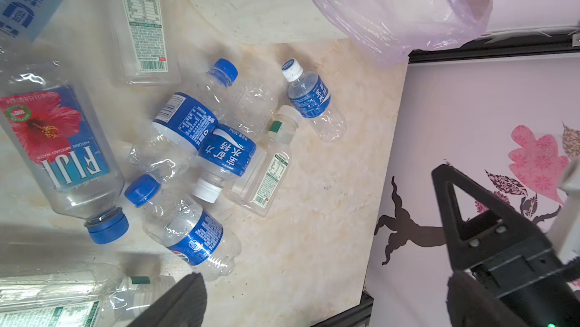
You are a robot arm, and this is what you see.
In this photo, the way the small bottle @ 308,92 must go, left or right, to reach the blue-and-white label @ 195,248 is left.
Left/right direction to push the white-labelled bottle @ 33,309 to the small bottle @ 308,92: right.
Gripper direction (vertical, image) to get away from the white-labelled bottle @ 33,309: up.
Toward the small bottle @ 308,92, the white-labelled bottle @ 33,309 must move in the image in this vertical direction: up.
